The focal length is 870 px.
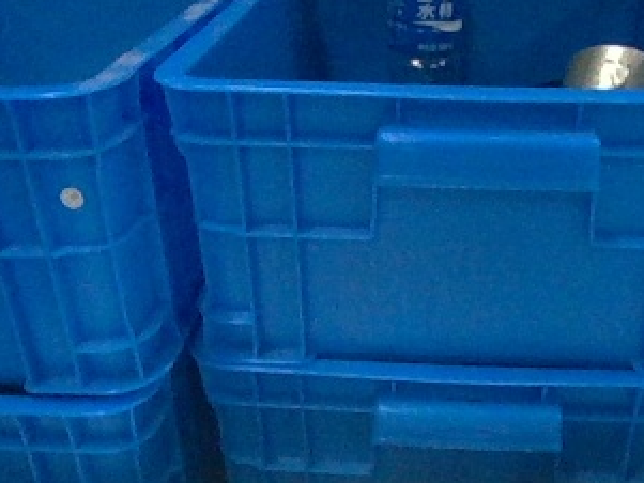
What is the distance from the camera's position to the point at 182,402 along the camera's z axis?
506 millimetres

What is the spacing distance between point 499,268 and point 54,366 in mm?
230

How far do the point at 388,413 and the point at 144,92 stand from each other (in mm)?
204

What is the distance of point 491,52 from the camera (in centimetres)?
77.9

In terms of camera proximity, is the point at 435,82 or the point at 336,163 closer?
the point at 336,163

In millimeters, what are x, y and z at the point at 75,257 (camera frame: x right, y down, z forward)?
(-114, 8, 419)

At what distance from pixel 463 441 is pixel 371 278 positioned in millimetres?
104

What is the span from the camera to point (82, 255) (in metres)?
0.418

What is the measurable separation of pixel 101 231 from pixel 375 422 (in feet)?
0.567

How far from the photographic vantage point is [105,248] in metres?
0.414

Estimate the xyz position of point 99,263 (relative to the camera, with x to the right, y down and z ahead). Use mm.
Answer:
(-103, 11, 419)

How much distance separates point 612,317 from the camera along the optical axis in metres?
0.435

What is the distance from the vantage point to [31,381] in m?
0.450

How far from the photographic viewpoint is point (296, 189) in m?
0.424

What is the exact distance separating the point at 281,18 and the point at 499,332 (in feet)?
1.094

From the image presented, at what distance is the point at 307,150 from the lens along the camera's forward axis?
0.412 m

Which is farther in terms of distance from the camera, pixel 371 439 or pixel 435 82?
pixel 435 82

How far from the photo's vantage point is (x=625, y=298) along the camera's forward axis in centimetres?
42.8

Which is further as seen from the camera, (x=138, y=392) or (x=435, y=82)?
(x=435, y=82)

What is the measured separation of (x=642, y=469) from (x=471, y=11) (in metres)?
0.447

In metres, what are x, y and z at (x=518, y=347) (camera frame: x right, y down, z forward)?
(0.104, 0.057, 0.450)
